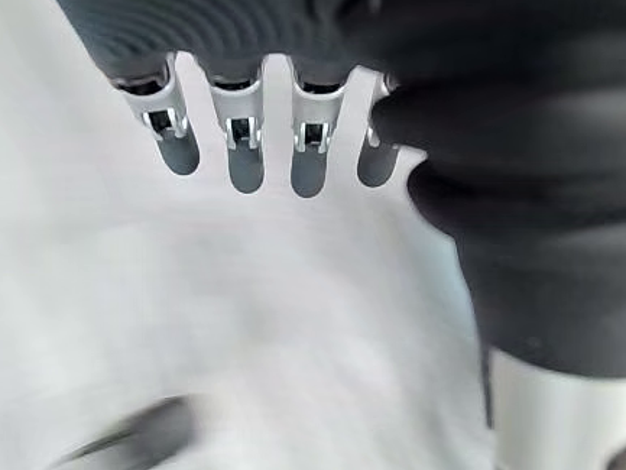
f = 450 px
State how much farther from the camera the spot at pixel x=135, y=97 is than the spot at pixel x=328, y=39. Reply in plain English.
Along the depth axis, the spot at pixel x=135, y=97 lies beyond the spot at pixel x=328, y=39 by 59 mm.
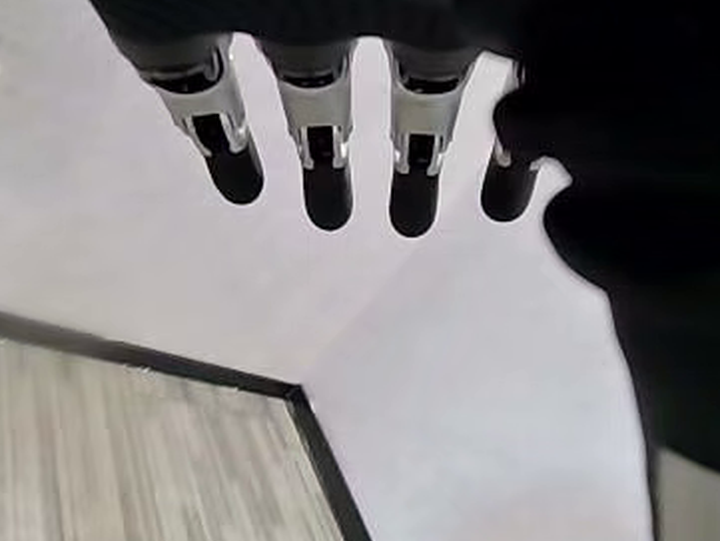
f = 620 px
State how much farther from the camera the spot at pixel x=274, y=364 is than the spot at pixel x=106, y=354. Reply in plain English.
Along the depth axis, the spot at pixel x=274, y=364 lies beyond the spot at pixel x=106, y=354 by 214 mm.
